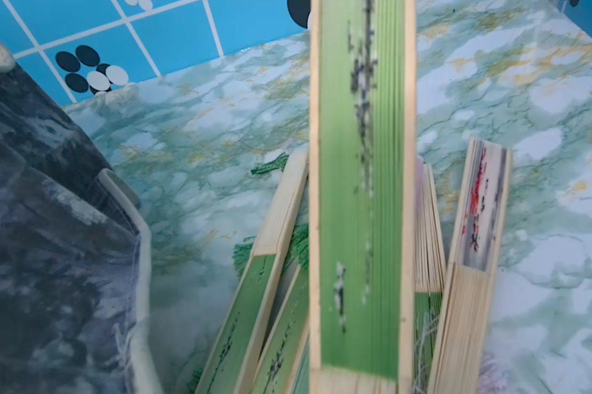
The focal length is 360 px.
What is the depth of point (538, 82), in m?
0.323
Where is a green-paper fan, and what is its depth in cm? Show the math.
Pixel: (359, 153)
Opposite edges: (309, 225), (414, 225)
Size in the image = 414 − 309 = 105 px
Real size ≈ 2.6 cm
Depth = focal length × real size ÷ size in the image = 360 × 2.6 ÷ 105 = 8.9 cm
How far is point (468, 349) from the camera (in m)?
0.202
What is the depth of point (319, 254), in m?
0.091
